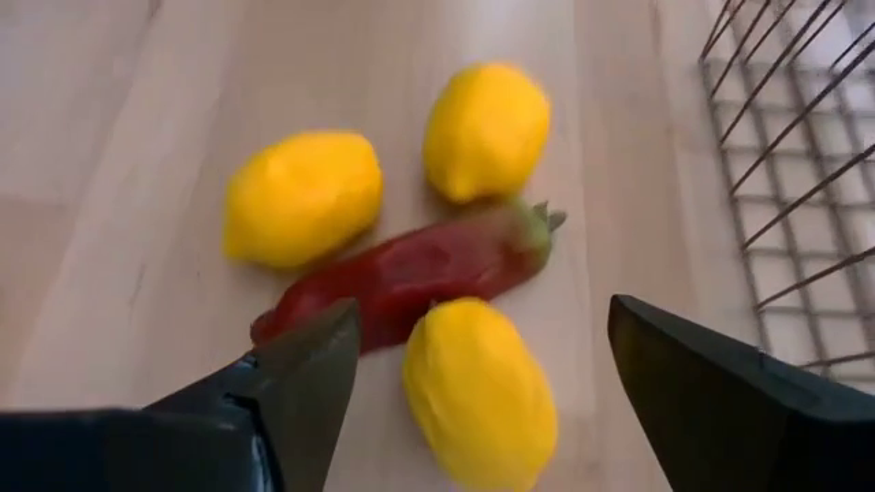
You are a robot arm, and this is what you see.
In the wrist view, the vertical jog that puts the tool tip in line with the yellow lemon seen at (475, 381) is 4 centimeters down.
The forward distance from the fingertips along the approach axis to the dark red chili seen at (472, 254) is 7 centimeters.
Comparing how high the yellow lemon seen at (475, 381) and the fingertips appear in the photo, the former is lower.
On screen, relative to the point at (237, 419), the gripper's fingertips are higher.
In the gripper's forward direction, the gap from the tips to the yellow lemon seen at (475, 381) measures 2 centimeters.
